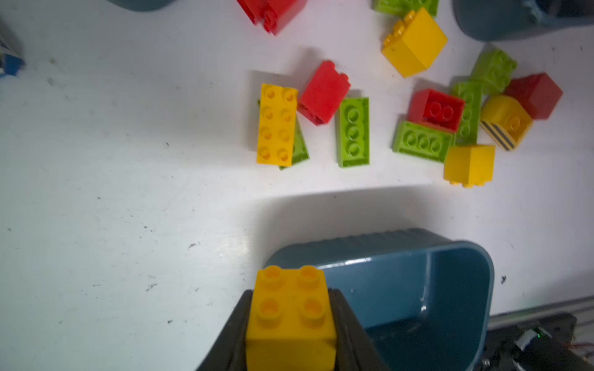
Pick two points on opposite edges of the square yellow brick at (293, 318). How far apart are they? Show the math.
Actual size ≈ 2.9 cm
Opposite edges: (249, 318), (332, 318)
Size in pixels = 332 - 249 = 83 px
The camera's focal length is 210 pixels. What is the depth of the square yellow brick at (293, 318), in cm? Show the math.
Distance = focal length × actual size / size in pixels = 210 × 2.9 / 83 = 7.3 cm
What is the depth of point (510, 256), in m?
0.30
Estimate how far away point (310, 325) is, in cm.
7.1
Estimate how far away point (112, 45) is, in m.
0.17
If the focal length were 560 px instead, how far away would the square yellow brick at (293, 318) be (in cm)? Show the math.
Distance = focal length × actual size / size in pixels = 560 × 2.9 / 83 = 19.6 cm
